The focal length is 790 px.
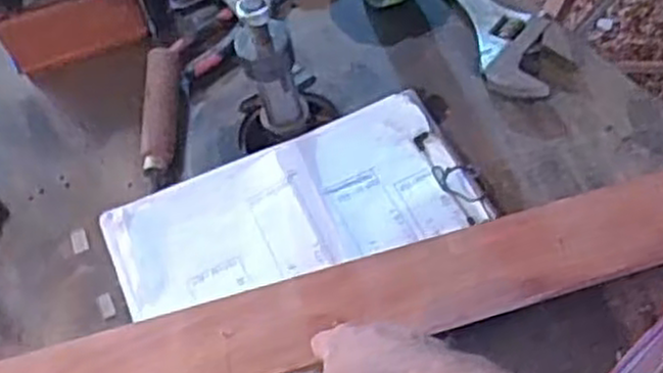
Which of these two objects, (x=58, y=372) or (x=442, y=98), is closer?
(x=58, y=372)

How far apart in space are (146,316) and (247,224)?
0.117 metres

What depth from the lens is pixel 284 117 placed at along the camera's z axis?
748 mm

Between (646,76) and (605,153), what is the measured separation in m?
1.033

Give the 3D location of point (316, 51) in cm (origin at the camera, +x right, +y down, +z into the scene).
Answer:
(-1.5, -14.1, 83.2)

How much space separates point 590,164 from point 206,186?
357 millimetres

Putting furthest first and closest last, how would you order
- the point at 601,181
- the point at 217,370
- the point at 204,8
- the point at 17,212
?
the point at 204,8 → the point at 17,212 → the point at 601,181 → the point at 217,370

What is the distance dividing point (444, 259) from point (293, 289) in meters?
0.129

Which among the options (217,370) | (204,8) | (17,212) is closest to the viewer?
(217,370)

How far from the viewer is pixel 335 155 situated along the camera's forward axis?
29.23 inches

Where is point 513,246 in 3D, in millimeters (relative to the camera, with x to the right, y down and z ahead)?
(152, 50, 650)

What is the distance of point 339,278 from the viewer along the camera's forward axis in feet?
2.188

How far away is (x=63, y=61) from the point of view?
0.854m

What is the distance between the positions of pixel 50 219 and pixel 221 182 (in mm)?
171

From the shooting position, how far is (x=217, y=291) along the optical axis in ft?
2.291

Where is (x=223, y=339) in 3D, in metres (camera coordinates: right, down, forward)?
(-0.086, 0.123, 0.639)

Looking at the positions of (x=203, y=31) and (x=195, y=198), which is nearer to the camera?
(x=195, y=198)

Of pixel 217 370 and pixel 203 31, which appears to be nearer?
pixel 217 370

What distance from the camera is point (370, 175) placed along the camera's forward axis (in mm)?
732

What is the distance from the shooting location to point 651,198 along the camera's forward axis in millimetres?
668

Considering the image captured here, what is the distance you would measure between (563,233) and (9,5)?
0.560 metres

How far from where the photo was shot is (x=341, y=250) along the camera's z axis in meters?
0.697

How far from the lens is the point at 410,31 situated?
2.696 ft
